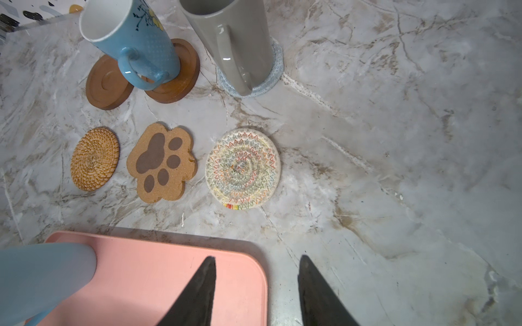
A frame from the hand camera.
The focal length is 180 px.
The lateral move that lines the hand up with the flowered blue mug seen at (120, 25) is 0.153 m to the left.
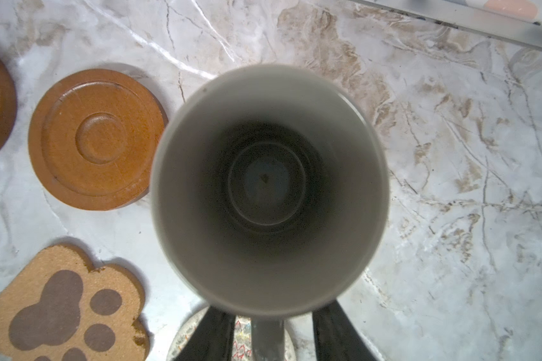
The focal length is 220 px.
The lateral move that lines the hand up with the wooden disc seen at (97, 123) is 0.150 m to the left.
